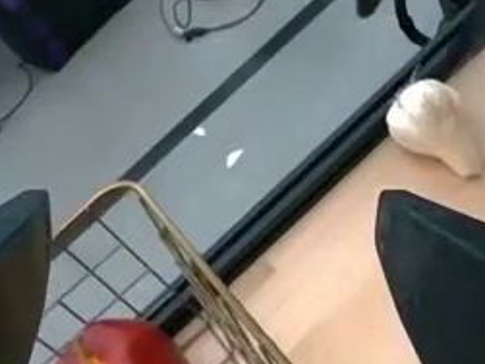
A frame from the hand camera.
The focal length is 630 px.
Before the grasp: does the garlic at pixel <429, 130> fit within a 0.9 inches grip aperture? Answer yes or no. No.
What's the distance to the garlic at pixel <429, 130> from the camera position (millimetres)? ~376 millimetres.
